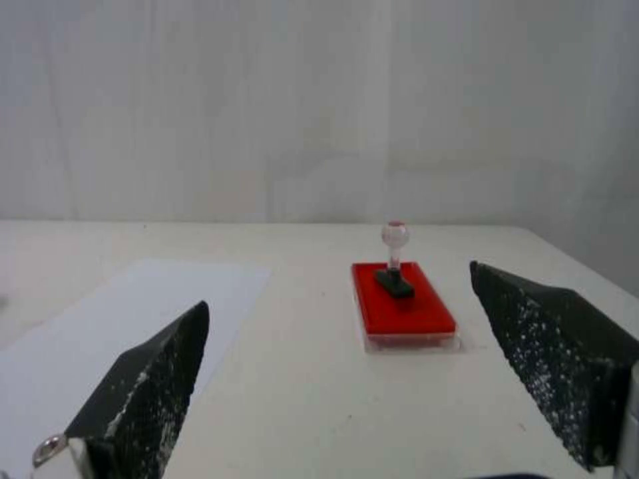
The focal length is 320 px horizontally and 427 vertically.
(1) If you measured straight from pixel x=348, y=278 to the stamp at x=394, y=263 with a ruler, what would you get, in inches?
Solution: 3.1 inches
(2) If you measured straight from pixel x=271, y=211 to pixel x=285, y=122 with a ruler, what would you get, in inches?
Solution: 5.1 inches
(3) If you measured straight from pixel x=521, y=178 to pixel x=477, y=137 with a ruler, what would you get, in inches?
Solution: 4.1 inches
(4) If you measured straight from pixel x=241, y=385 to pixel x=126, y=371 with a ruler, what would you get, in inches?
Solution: 8.5 inches
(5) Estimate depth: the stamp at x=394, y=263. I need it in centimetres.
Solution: 40.1 centimetres
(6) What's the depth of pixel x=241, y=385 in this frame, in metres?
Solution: 0.284 metres
